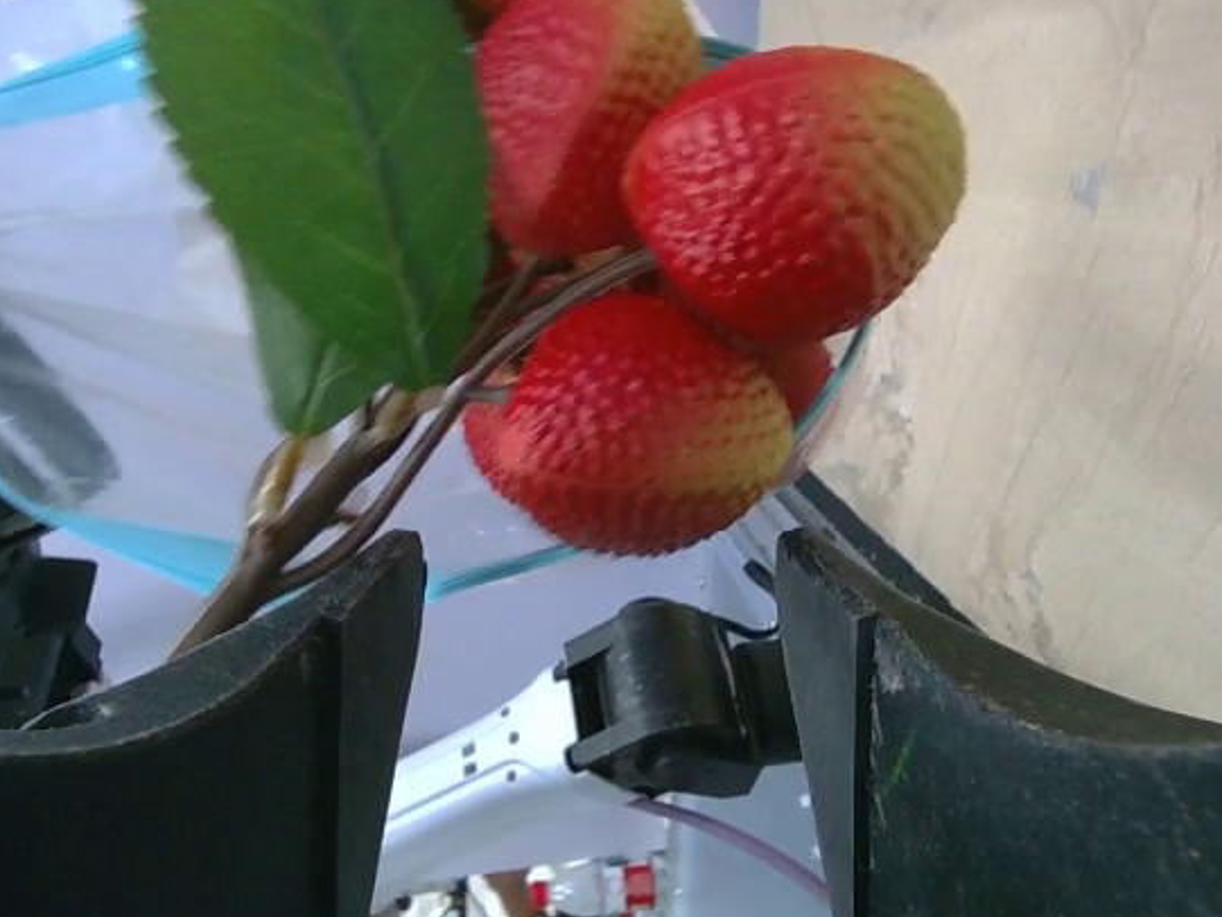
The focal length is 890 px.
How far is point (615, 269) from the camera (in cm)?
12.4
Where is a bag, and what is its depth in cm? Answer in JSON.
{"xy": [53, 260], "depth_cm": 16.9}
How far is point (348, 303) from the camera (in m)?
0.118
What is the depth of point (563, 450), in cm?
11.6
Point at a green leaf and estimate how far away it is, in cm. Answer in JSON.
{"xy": [303, 35], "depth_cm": 11.2}
